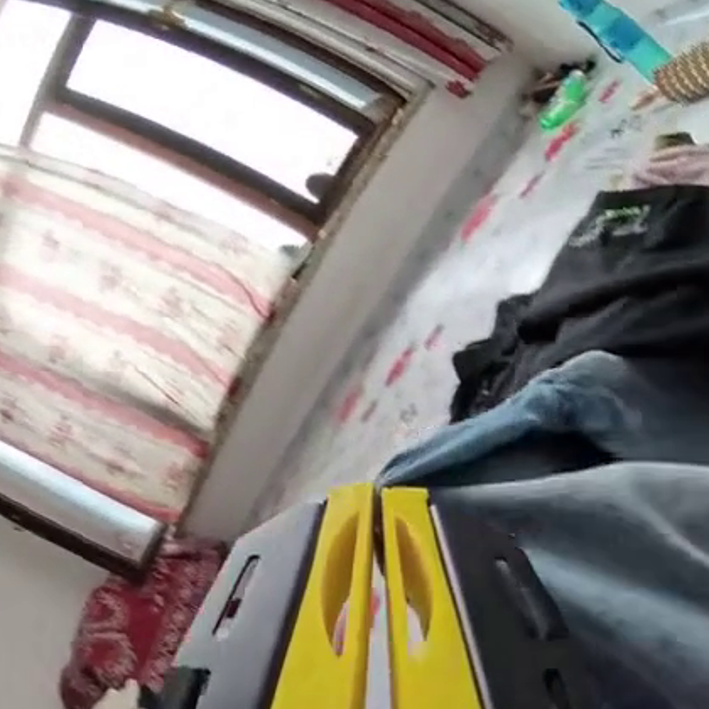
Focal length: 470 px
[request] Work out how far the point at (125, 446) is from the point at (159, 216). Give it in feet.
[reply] 3.9
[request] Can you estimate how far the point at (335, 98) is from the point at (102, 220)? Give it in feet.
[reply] 3.8
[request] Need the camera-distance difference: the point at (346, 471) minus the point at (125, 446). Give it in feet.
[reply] -3.1
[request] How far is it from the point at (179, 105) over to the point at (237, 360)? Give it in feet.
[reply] 4.1
